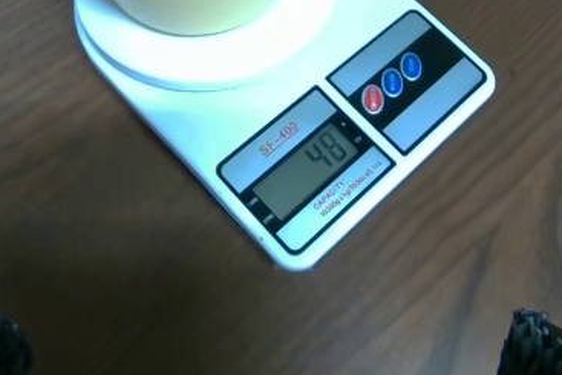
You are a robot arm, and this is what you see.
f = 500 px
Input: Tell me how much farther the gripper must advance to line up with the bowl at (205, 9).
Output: Around 151 mm.
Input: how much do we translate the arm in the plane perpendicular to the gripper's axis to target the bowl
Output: 26 mm left, 41 mm up.
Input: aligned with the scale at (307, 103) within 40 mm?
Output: Yes.
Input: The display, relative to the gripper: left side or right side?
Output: Right.
